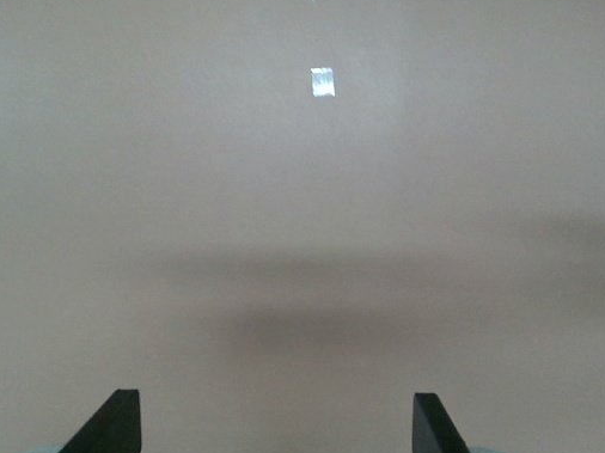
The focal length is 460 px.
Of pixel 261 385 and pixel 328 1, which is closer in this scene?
pixel 328 1

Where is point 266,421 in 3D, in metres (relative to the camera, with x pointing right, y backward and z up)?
(-0.048, -0.612, -0.258)

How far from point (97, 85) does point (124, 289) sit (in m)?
0.249

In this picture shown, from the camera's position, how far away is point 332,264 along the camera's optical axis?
0.571 m

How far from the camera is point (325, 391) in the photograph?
60.2 cm

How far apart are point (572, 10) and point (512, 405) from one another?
1.589 feet

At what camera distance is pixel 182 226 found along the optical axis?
0.569 m

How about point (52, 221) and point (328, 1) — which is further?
point (52, 221)

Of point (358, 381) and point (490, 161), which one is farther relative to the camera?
point (358, 381)

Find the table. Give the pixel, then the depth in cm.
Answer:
(277, 435), 61.6 cm

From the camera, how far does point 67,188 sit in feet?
1.853

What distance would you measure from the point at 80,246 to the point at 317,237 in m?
0.295

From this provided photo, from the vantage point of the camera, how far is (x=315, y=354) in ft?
1.946

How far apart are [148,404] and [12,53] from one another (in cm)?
46.3

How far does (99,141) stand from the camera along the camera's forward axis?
0.553 metres

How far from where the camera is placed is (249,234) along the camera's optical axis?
1.863 feet

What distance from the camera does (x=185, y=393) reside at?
608mm

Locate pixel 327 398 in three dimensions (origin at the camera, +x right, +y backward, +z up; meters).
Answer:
(0.032, -0.604, -0.225)
